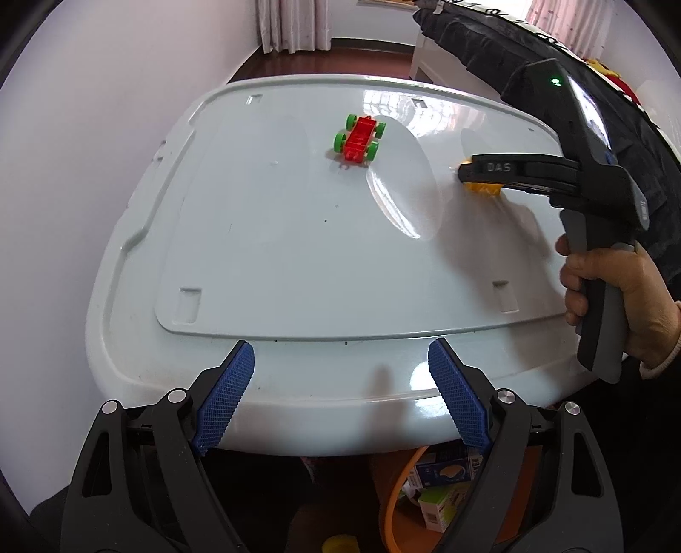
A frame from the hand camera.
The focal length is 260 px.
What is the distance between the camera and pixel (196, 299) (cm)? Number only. 15
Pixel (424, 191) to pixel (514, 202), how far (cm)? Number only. 10
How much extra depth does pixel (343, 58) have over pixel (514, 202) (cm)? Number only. 116
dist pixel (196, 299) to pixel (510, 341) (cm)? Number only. 22
